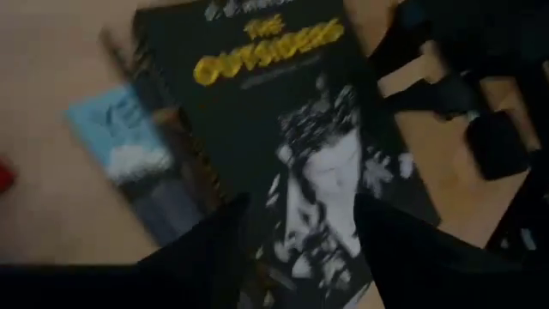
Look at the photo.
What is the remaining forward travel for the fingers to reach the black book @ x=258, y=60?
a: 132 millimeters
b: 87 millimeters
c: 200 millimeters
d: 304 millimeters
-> b
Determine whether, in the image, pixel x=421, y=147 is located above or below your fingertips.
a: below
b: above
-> b
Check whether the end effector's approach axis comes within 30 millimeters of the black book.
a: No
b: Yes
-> a
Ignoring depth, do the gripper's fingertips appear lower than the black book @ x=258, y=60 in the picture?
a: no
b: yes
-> b
